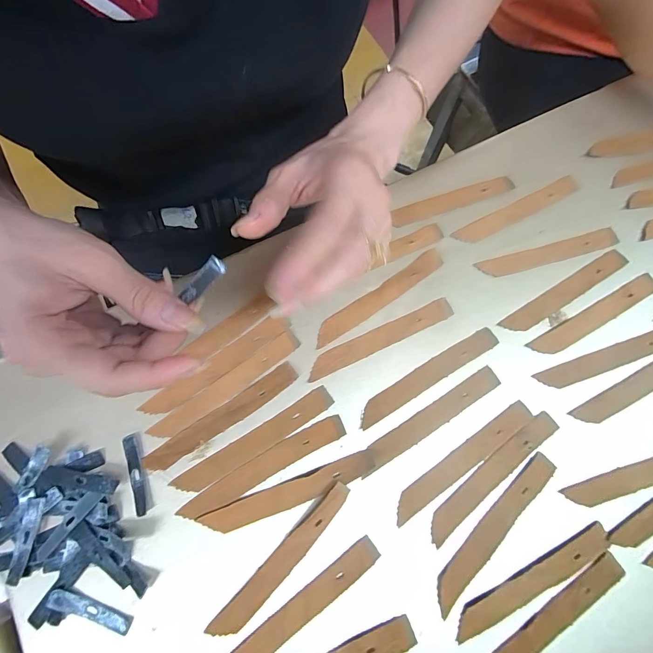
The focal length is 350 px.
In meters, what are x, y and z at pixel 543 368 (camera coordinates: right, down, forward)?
(0.170, 0.033, 0.274)

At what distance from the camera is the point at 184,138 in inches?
8.86

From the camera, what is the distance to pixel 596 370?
272mm

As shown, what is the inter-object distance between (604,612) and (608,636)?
13mm

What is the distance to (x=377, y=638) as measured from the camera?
22.0 centimetres

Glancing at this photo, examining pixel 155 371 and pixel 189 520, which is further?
pixel 189 520

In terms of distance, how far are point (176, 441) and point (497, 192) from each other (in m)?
0.335

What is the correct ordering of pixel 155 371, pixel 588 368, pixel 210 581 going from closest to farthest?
1. pixel 155 371
2. pixel 210 581
3. pixel 588 368

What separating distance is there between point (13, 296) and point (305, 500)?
20.3cm

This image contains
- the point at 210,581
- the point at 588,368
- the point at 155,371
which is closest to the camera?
the point at 155,371

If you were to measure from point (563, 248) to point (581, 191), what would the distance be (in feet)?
0.203

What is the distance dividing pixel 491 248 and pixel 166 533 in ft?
1.082

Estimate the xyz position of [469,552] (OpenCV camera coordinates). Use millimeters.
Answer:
(96, 152, 236)

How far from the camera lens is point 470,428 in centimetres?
25.9

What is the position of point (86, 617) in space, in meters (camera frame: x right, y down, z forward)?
(-0.152, 0.184, 0.221)

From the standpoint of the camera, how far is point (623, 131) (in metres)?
0.328

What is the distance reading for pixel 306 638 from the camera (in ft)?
0.721

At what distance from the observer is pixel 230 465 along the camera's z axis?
0.248m

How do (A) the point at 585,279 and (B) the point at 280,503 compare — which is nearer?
(B) the point at 280,503

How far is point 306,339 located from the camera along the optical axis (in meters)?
0.275

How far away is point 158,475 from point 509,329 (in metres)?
0.286

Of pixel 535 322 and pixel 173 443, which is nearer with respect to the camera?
pixel 173 443

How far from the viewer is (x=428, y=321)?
0.281 meters
